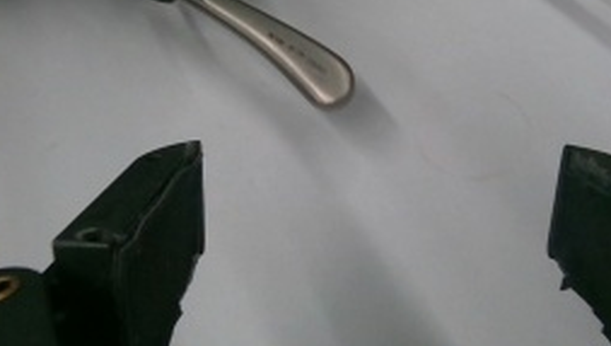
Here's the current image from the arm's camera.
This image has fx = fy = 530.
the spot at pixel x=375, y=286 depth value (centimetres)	15.7
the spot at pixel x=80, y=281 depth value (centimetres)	6.7
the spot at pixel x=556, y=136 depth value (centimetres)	17.1
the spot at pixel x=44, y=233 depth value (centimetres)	19.1
